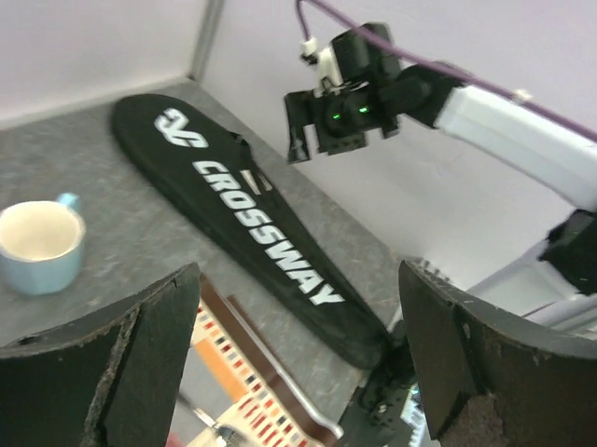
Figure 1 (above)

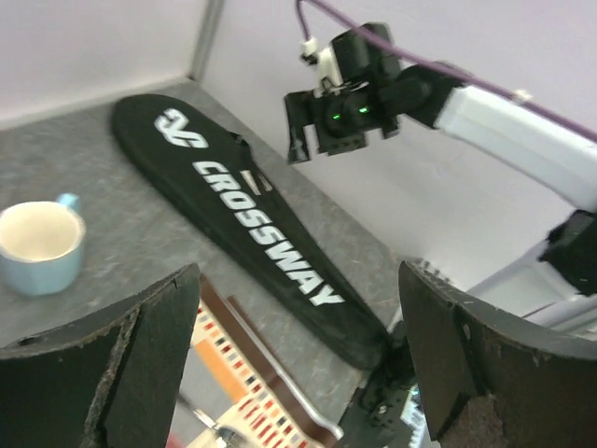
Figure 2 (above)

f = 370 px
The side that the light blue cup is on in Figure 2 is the left.
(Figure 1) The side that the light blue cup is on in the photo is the left.
